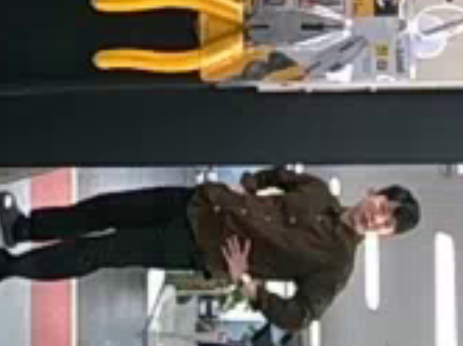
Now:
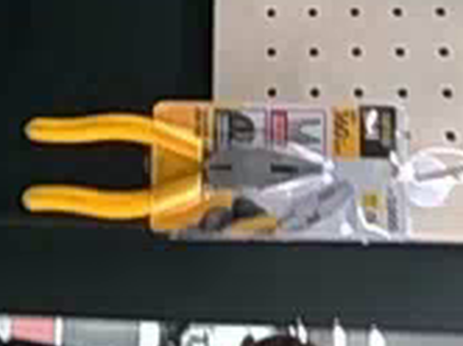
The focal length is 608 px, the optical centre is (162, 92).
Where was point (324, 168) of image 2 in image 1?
[345, 25]
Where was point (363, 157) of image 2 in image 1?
[377, 15]
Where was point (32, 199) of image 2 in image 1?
[100, 60]
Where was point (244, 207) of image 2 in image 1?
[277, 60]
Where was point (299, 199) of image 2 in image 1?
[323, 51]
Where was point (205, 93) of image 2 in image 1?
out of view
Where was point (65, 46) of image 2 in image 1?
out of view
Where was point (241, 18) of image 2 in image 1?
out of view
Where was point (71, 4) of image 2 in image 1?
out of view
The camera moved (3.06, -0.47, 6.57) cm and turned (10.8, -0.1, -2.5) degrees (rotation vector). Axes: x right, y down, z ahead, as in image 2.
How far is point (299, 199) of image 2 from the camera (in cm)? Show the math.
In image 1: (323, 51)
Lens distortion: small
Without the rotation = (323, 51) rotated by (-10.8, 0.1, 2.5) degrees = (324, 173)
Parallax in y = 173 − 199 = -26 px
Pixels from centre = 173 − 92 = 81 px
Depth = (focal length × move down − pixels from centre × move ahead) ÷ parallax = (608 × (-0.47) − 81 × 6.57) ÷ (-26) = (-285.76 − 532.17) ÷ (-26) = -817.93 ÷ (-26) = 31.5 cm
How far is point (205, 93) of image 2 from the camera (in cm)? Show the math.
In image 1: out of view, so can't triangulate
Depth by eye ≈ 44.7 cm
